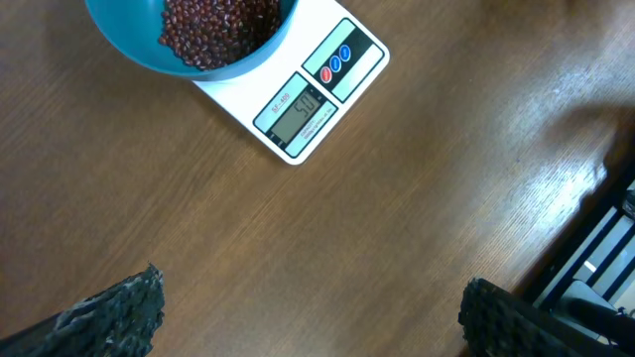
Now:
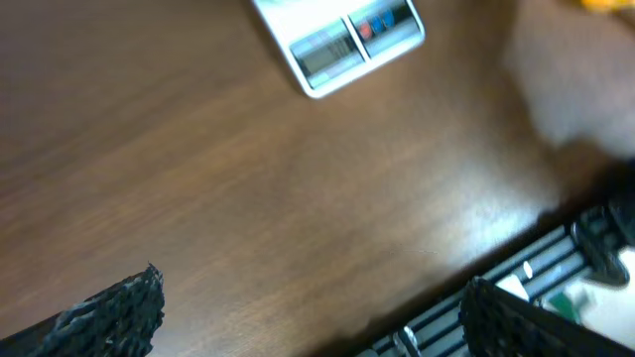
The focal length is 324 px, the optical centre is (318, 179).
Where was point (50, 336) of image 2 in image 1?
on the gripper
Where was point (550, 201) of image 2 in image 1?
[588, 179]
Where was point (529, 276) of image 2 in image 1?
[595, 272]
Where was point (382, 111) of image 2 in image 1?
[373, 150]
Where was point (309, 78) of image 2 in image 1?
[285, 149]
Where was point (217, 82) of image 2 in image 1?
[194, 183]
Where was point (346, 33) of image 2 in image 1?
[307, 85]
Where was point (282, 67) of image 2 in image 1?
[253, 144]
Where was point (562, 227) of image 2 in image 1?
[612, 210]
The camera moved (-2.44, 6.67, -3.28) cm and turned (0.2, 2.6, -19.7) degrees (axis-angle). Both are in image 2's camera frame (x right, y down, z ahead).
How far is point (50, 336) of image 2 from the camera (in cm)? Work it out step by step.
Same point in image 1: it moves with the camera, so can't triangulate
Depth: about 5.9 cm
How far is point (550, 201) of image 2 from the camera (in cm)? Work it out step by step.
Same point in image 1: (588, 179)
Lens distortion: small
With the camera's turn undone = (588, 179) rotated by (-0.2, -2.6, 19.7) degrees = (549, 266)
Parallax in y = 266 - 201 = 65 px
Pixels from centre = 266 - 179 = 87 px
Depth = (focal length * move down - pixels from centre * move ahead) / parallax = (324 * 6.67 - 87 * (-3.28)) / 65 = (2161.08 - (-285.36)) / 65 = 2446.44 / 65 = 37.6 cm
